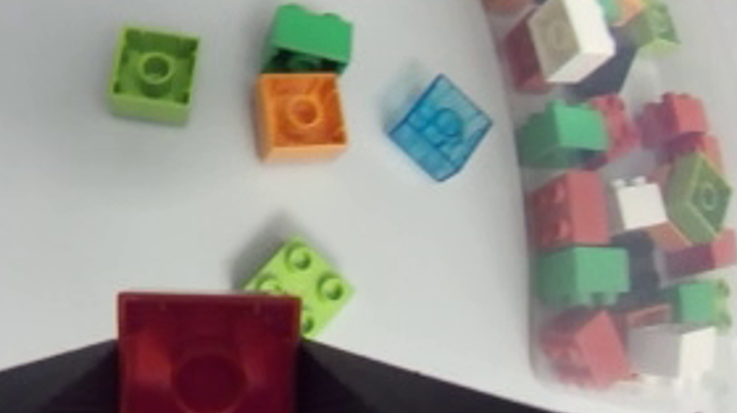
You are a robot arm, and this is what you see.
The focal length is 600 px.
Input: Looking at this photo, what's the depth of the red brick at (209,380)?
(A) 6.1 centimetres (B) 9.2 centimetres (C) 2.7 centimetres (D) 4.0 centimetres
Output: B
Input: Looking at this photo, what's the depth of the spot at pixel (367,238)?
(A) 24.9 centimetres (B) 17.7 centimetres
Output: A
Input: Looking at this photo, what's the depth of the spot at pixel (343,380)?
(A) 14.0 centimetres (B) 4.1 centimetres (C) 2.2 centimetres (D) 7.5 centimetres
Output: D
Input: Looking at this photo, what's the depth of the spot at pixel (267,88)?
(A) 10.3 centimetres (B) 22.7 centimetres
Output: B
Input: Looking at this photo, what's the depth of the spot at pixel (354,264)?
(A) 24.4 centimetres (B) 6.2 centimetres (C) 15.5 centimetres (D) 9.8 centimetres
Output: A
Input: Looking at this photo, what's the depth of the spot at pixel (6,130)?
(A) 43.3 centimetres (B) 20.6 centimetres
Output: B
Input: Compute the norm of the vector from the red brick at (209,380) to the spot at pixel (354,264).
(A) 22.0 centimetres (B) 15.3 centimetres (C) 31.5 centimetres (D) 10.6 centimetres
Output: B
Input: The spot at pixel (6,130) to the spot at pixel (367,238), how far?
(A) 31.9 centimetres (B) 15.5 centimetres (C) 65.9 centimetres
Output: B
